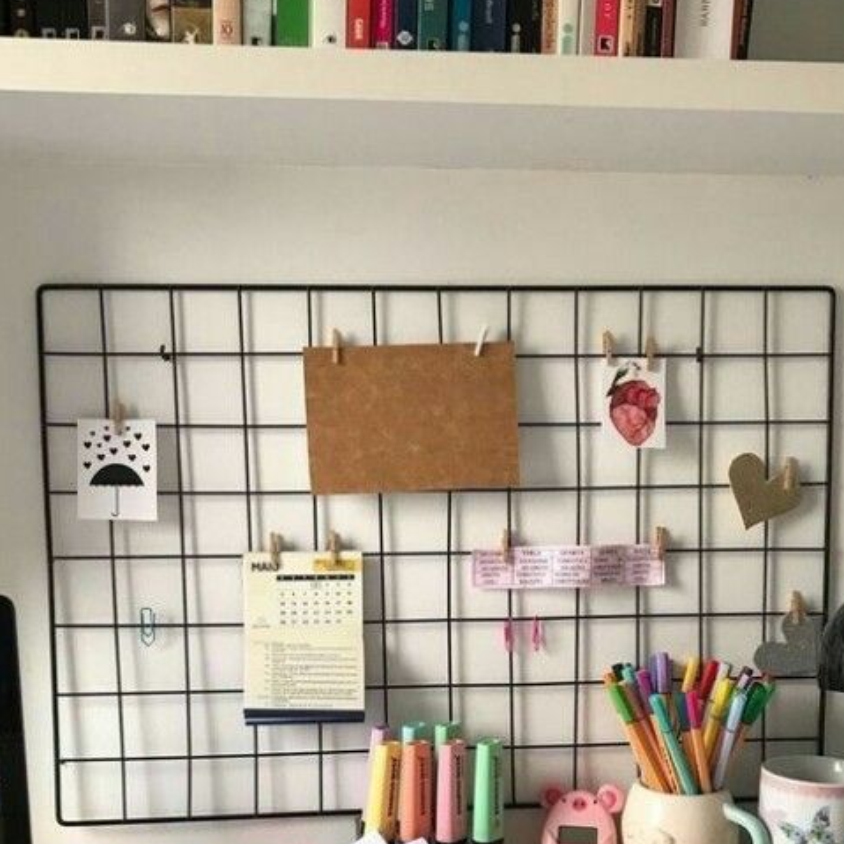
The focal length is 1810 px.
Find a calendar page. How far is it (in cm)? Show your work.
Pixel: (303, 638)
Opposite edges: (302, 723), (303, 552)
Size in the image = sqrt((303 - 302)^2 + (723 - 552)^2) = 171 px
True size: about 12.3 cm
Depth = focal length * true size / size in the image = 1810 * 12.3 / 171 = 130.2 cm
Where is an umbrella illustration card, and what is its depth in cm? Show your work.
Pixel: (117, 469)
Opposite edges: (108, 418), (120, 520)
Size in the image = sqrt((120 - 108)^2 + (520 - 418)^2) = 103 px
True size: about 7.2 cm
Depth = focal length * true size / size in the image = 1810 * 7.2 / 103 = 126.5 cm
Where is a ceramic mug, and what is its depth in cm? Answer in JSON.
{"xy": [813, 820], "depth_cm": 122.1}
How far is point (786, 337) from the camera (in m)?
1.32
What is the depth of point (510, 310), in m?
1.30
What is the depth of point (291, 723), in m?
1.31
